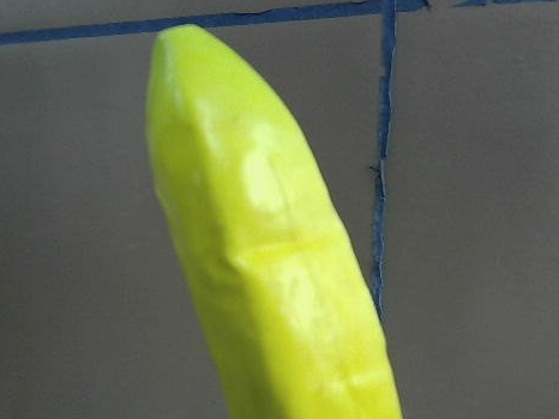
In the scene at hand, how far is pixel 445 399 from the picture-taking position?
0.34 metres

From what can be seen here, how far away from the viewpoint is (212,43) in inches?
5.17

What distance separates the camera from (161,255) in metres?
0.41

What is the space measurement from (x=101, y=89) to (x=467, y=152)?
0.28m

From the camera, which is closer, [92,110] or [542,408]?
[542,408]

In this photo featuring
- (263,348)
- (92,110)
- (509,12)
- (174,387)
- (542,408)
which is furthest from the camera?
(92,110)

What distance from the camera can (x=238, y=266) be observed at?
11.3 centimetres

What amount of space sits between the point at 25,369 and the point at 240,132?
0.40 metres

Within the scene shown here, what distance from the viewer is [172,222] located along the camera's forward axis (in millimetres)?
126

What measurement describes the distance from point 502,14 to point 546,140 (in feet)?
0.28

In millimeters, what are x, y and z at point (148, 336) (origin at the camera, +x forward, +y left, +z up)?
(410, 97, -95)

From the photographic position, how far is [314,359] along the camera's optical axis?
11.1 centimetres

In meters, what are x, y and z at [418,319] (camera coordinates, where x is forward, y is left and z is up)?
(0.351, -0.088, -0.070)

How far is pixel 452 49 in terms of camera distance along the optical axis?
358 millimetres

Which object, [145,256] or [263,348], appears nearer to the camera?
[263,348]

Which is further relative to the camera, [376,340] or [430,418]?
[430,418]

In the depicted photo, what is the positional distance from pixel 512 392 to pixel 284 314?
274mm

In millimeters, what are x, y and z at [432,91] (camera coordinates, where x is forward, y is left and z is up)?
(360, -99, 76)

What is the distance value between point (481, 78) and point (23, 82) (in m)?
0.36

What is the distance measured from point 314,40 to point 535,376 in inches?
10.24

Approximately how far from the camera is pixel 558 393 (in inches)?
12.69

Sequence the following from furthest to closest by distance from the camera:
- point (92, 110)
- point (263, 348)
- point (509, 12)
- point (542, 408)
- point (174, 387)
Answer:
point (92, 110) → point (174, 387) → point (509, 12) → point (542, 408) → point (263, 348)

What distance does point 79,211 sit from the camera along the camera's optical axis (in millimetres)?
437
